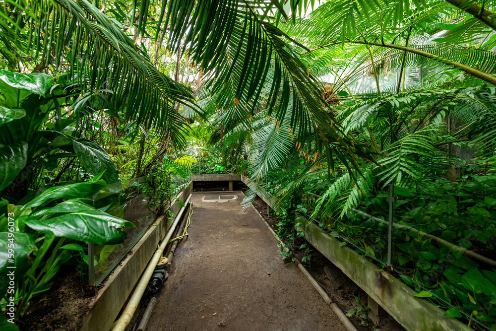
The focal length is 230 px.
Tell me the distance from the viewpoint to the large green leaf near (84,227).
0.96 m.
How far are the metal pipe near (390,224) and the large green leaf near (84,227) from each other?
Approximately 1.93 m.
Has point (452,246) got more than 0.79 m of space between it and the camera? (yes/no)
Yes.
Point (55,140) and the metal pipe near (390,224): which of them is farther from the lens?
The metal pipe near (390,224) is deeper.
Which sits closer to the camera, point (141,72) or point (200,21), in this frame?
Point (200,21) is nearer the lens.
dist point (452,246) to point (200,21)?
1.91 m
